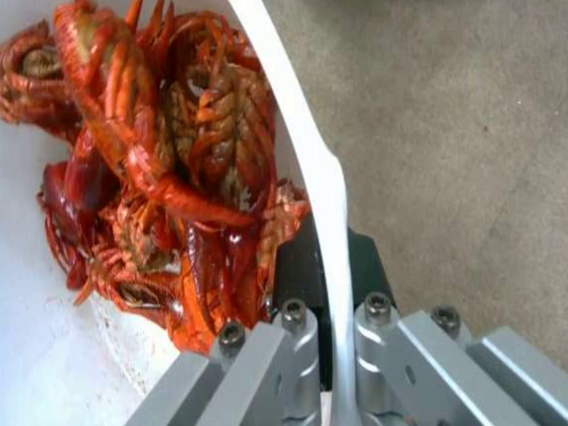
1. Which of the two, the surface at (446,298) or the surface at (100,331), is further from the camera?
surface at (446,298)
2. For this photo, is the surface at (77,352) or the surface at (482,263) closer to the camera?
surface at (77,352)
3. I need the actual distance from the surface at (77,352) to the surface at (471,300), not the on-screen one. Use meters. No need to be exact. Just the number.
0.68
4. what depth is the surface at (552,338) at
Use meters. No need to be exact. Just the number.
0.60
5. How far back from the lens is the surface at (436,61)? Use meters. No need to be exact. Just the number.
0.62
